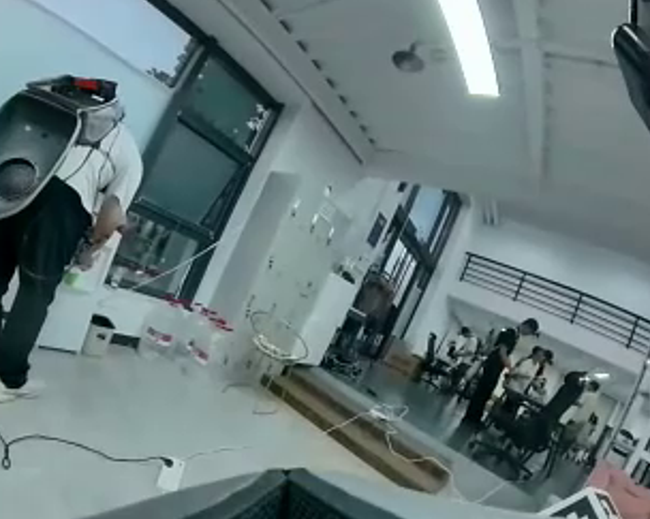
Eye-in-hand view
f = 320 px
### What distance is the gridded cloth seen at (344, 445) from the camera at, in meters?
can't see any gridded cloth

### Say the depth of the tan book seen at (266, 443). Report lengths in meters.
tan book not found

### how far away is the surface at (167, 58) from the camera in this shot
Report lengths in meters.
2.33 m

